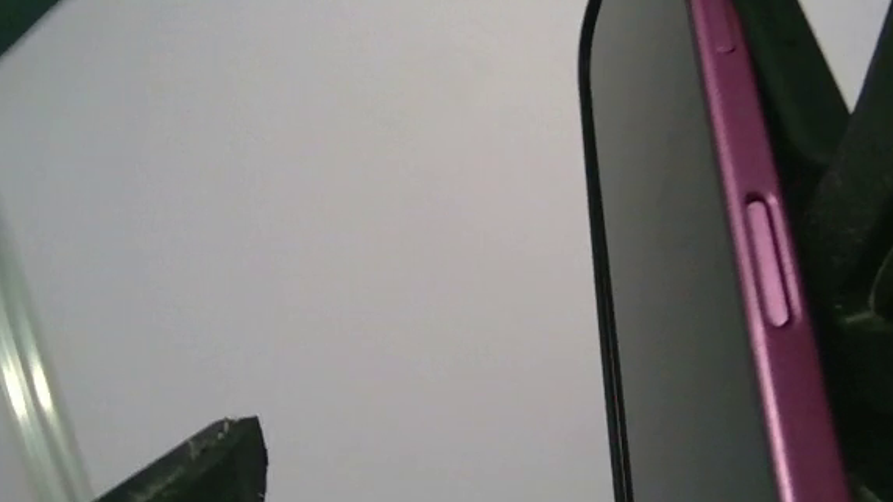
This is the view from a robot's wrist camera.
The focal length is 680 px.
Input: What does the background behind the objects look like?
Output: It is a plain, smooth, pale grey or white surface.
Input: Looking at the image, does the magenta-edged phone at (758, 300) sit to the right of the end effector?
Output: yes
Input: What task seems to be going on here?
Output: The gripper seems to be handling or reaching for a phone, though the exact goal isn't clear.
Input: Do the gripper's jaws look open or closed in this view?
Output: It can't be told for sure, because the dark parts at the edges don't show the jaws clearly.
